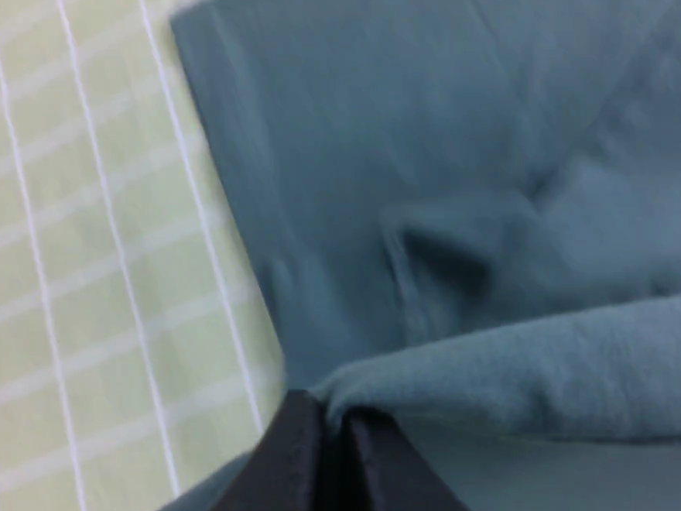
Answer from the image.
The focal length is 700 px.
nearer item, the green cloth located at (515, 211) vs the spot at pixel (7, 394) ... the green cloth located at (515, 211)
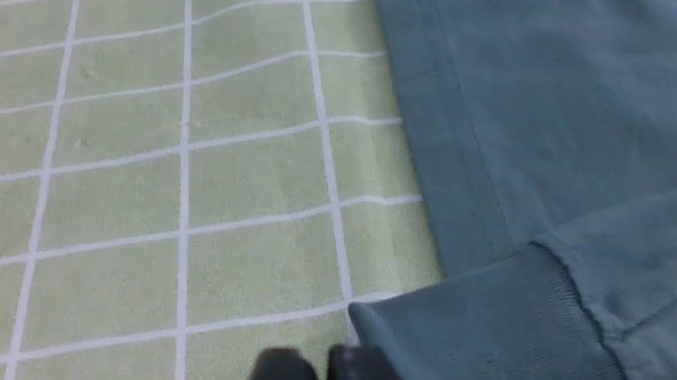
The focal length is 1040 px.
nearer item, the hem located at (414, 57) vs the spot at pixel (615, 270) ... the spot at pixel (615, 270)
